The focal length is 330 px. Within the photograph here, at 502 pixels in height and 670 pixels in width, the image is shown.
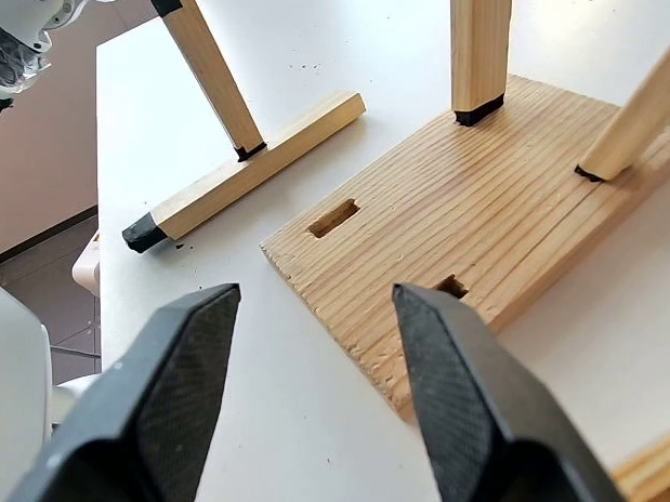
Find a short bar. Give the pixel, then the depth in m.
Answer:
[210, 70], 0.236 m

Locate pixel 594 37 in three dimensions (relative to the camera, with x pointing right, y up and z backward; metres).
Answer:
(0.210, 0.173, -0.277)

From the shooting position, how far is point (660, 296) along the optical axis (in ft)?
0.499

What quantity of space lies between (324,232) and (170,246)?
0.138 meters

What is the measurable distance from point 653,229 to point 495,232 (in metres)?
0.079

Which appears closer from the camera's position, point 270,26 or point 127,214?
point 127,214

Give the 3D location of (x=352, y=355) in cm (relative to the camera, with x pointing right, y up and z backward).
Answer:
(0.9, -5.2, -16.0)

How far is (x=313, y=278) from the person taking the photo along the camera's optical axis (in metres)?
0.191

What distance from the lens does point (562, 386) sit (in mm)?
142

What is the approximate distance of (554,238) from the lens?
0.538 ft

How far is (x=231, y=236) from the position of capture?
25.8 centimetres

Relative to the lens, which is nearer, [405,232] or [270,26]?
[405,232]

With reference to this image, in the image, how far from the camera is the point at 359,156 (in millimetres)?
271

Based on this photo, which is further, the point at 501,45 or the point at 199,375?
the point at 501,45

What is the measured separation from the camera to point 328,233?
0.208 m

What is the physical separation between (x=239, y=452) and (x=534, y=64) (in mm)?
348

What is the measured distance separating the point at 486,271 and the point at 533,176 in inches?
2.66

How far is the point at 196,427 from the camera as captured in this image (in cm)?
7.1
